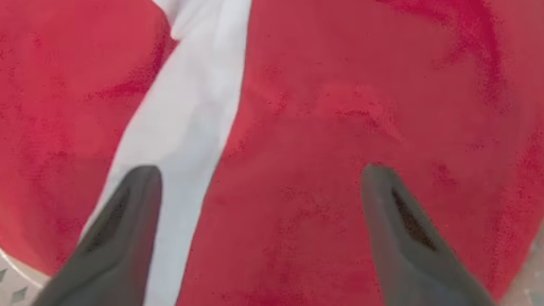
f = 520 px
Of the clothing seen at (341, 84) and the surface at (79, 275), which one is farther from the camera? clothing seen at (341, 84)
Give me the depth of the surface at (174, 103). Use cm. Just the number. 15.1
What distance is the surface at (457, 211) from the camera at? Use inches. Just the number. 5.9
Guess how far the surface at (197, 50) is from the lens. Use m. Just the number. 0.150
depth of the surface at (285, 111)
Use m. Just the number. 0.145
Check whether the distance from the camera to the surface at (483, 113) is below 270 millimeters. Yes.
